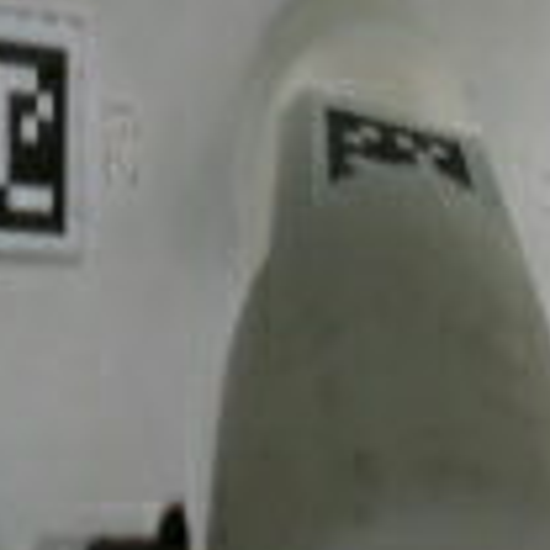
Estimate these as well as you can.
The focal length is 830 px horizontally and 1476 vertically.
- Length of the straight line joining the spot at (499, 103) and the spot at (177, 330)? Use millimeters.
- 67 millimeters
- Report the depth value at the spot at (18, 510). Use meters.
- 0.171 meters
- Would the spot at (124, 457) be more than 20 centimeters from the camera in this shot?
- nope
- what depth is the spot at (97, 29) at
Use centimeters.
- 15.2 centimeters
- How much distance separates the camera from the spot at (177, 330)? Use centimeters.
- 16.5 centimeters
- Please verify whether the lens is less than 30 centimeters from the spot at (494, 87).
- yep
